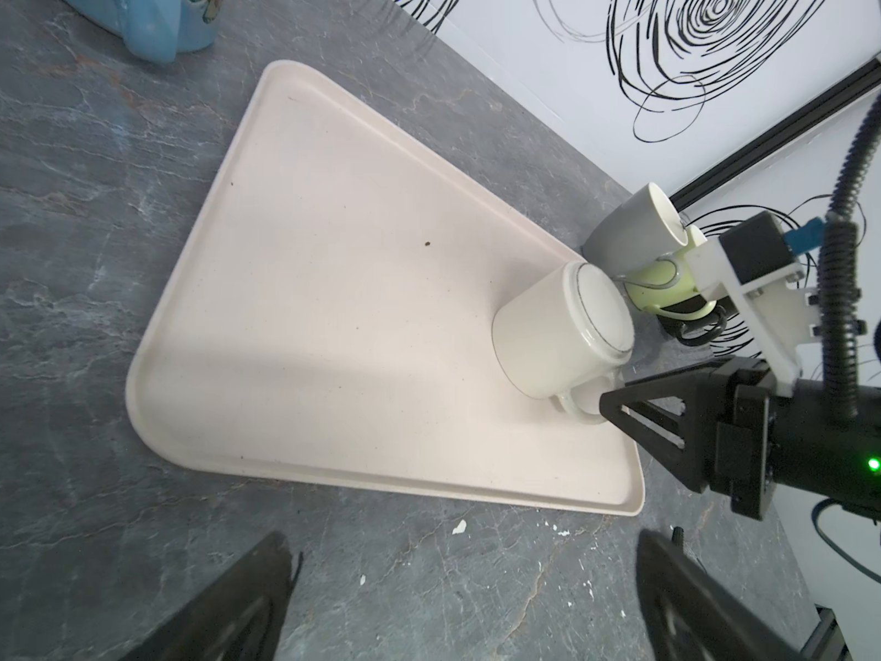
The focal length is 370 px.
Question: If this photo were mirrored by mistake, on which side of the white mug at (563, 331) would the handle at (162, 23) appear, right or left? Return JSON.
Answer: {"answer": "right"}

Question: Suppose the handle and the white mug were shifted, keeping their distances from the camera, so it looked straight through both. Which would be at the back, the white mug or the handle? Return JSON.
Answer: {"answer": "the white mug"}

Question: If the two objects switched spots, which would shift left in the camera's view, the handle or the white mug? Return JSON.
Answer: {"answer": "the white mug"}

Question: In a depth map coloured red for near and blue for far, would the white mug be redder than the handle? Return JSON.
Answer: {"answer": "no"}

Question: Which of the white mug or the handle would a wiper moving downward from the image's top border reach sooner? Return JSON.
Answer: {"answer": "the handle"}

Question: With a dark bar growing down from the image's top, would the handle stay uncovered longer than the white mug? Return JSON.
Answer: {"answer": "no"}

